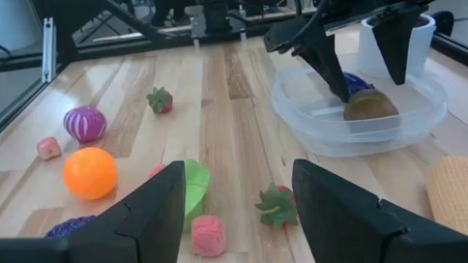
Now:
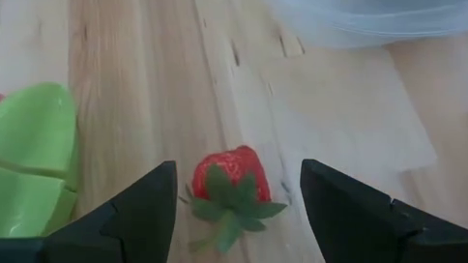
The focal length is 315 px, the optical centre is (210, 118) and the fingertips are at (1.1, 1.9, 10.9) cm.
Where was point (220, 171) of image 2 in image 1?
[275, 187]
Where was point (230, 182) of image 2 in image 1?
[280, 190]
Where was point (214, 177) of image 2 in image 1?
[270, 192]
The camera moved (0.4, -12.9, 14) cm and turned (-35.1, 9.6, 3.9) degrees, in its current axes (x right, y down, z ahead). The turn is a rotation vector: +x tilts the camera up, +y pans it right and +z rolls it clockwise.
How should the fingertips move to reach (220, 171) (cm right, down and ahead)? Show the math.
Match in image 1: (275, 187)
Lens distortion: small
Corrected for the turn = (275, 187) rotated by (35.1, -9.6, -3.9) degrees = (220, -17)
Parallax in y = -17 - 171 = -188 px
Pixels from centre = -17 - 118 = -135 px
Depth = (focal length · move down - pixels from centre · move ahead) / parallax = (315 · (-12.9) - (-135) · 14) / (-188) = (-4063.5 - (-1890)) / (-188) = -2173.5 / (-188) = 11.6 cm
Right of the camera = (x - centre x) · depth / focal length = (220 - 210) · 11.6 / 315 = 0.4 cm
Down from the camera = (y - centre y) · depth / focal length = (171 - 118) · 11.6 / 315 = 2.0 cm
Offset = (right, down, depth) - fingertips = (0.4, 2.0, 11.6) - (1.1, 1.9, 10.9) = (-0.7, 0.1, 0.7) cm
Between the fingers? maybe
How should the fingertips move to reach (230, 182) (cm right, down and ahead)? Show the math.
Match in image 1: (280, 190)
Lens distortion: small
Corrected for the turn = (280, 190) rotated by (35.1, -9.6, -3.9) degrees = (225, -14)
Parallax in y = -14 - 182 = -196 px
Pixels from centre = -14 - 118 = -132 px
Depth = (focal length · move down - pixels from centre · move ahead) / parallax = (315 · (-12.9) - (-132) · 14) / (-196) = (-4063.5 - (-1848)) / (-196) = -2215.5 / (-196) = 11.3 cm
Right of the camera = (x - centre x) · depth / focal length = (230 - 210) · 11.3 / 315 = 0.7 cm
Down from the camera = (y - centre y) · depth / focal length = (182 - 118) · 11.3 / 315 = 2.3 cm
Offset = (right, down, depth) - fingertips = (0.7, 2.3, 11.3) - (1.1, 1.9, 10.9) = (-0.4, 0.4, 0.4) cm
Between the fingers? yes
